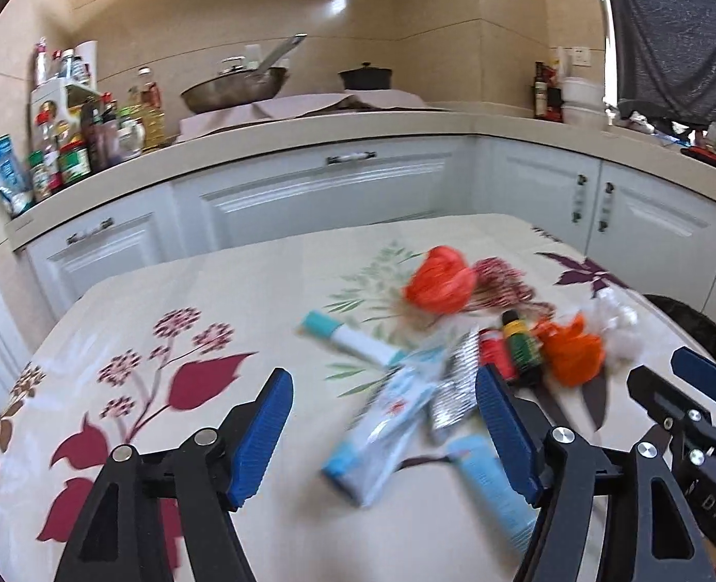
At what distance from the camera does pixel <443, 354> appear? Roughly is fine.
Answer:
About 20 cm
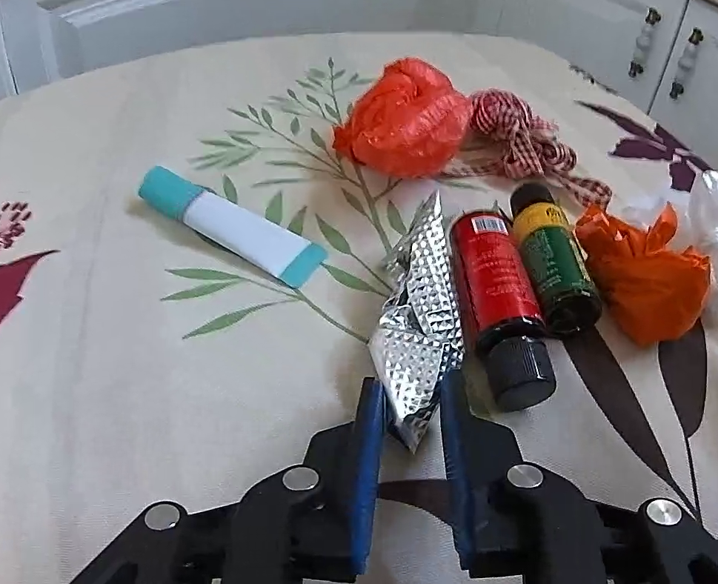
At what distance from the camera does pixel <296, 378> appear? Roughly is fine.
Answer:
About 14 cm
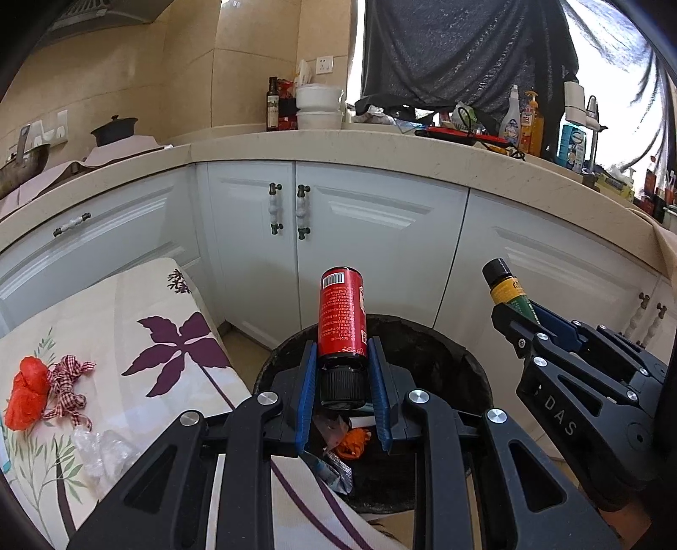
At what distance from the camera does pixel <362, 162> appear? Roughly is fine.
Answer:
About 39 cm
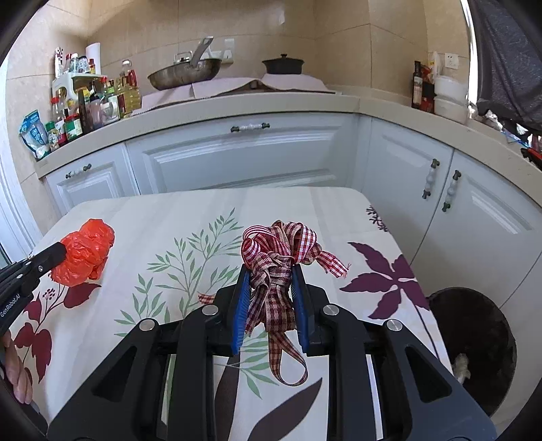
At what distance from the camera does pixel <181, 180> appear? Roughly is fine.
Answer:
About 61 cm
